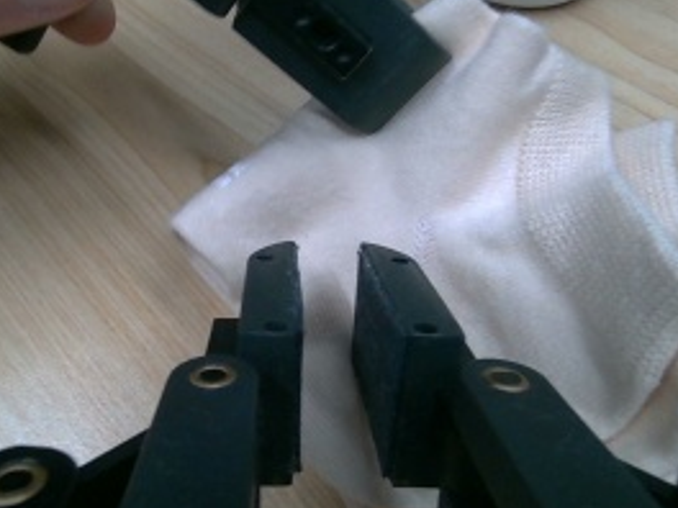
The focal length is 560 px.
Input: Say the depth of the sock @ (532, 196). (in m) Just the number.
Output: 0.100
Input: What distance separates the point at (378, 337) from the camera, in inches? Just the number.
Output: 3.2
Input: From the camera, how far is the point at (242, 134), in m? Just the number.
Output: 0.149
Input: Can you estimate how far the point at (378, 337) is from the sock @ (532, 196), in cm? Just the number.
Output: 3.9
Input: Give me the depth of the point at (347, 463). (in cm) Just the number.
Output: 9.0
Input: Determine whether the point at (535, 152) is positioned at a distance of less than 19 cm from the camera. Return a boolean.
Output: True
